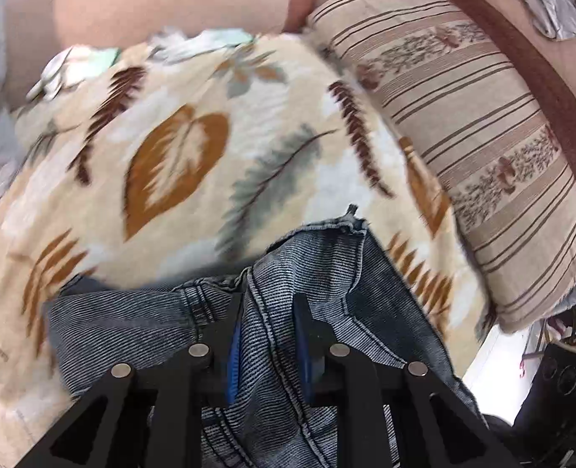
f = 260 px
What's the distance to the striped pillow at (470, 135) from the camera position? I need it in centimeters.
31
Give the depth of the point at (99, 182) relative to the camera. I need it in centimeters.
20
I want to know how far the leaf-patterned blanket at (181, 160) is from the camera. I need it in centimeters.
24
